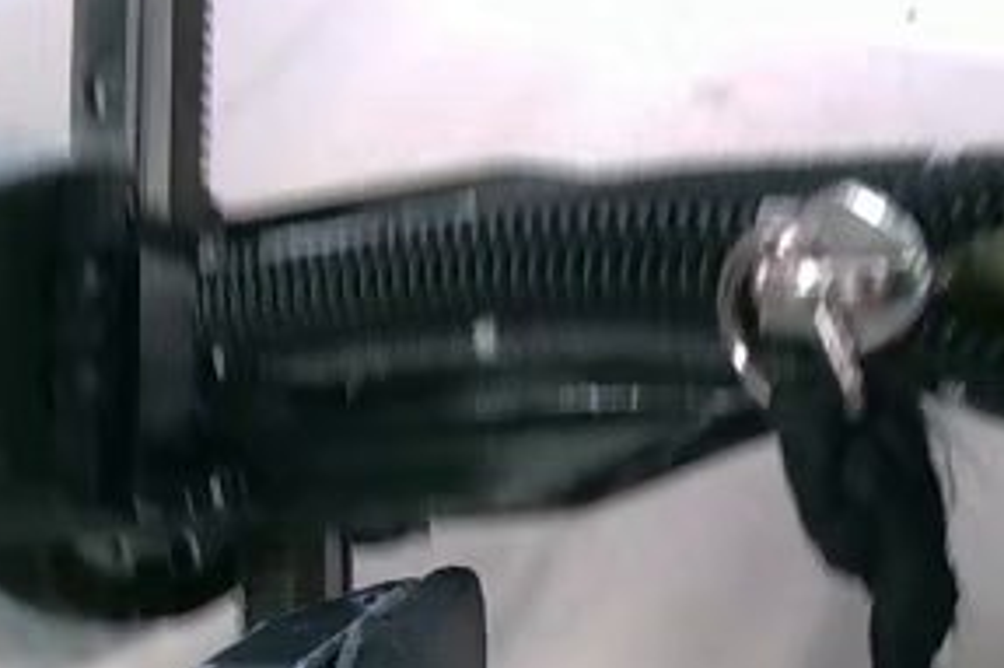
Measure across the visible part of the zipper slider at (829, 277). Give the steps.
Real size ≈ 1.6 cm
Edge pixels: (753, 395), (883, 196)
Size in pixels = √((883 − 753)² + (395 − 196)²) = 238 px
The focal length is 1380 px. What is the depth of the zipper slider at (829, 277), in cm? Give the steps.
Distance = focal length × real size ÷ size in pixels = 1380 × 1.6 ÷ 238 = 9.3 cm
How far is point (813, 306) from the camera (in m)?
0.088
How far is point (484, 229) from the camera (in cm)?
11.0
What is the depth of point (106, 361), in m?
0.129
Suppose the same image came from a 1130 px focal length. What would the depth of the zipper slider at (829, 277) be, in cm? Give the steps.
Distance = focal length × real size ÷ size in pixels = 1130 × 1.6 ÷ 238 = 7.6 cm
